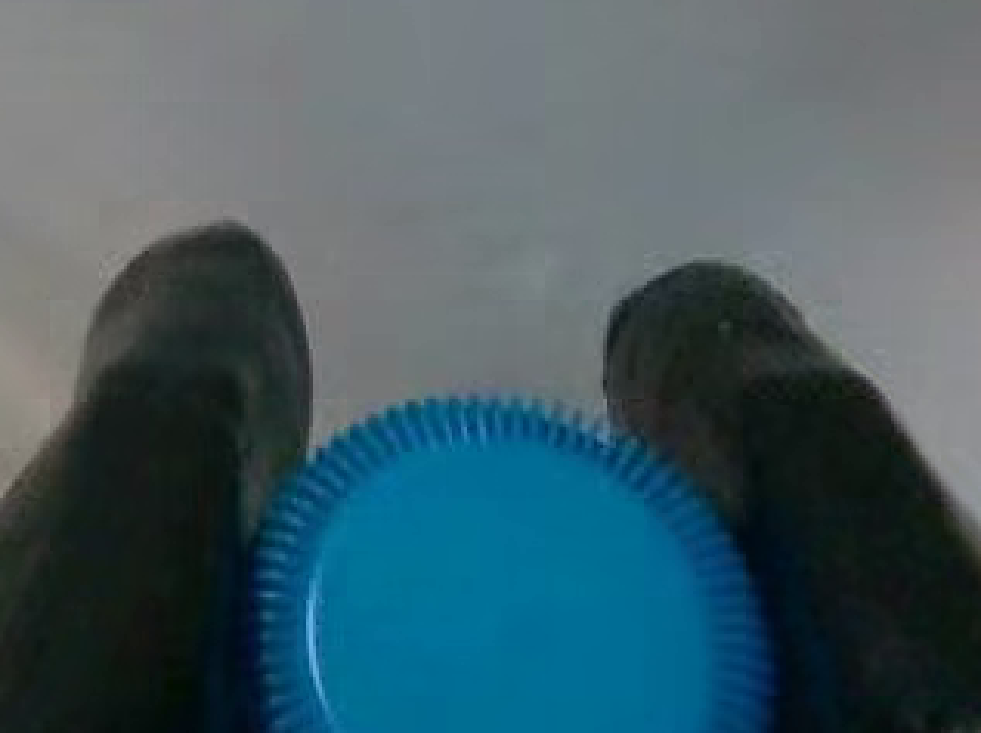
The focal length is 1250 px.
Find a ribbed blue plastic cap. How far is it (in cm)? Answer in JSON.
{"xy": [512, 681], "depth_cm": 6.5}
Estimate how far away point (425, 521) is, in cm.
6.9
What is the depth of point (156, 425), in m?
0.069
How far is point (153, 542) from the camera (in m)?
0.061
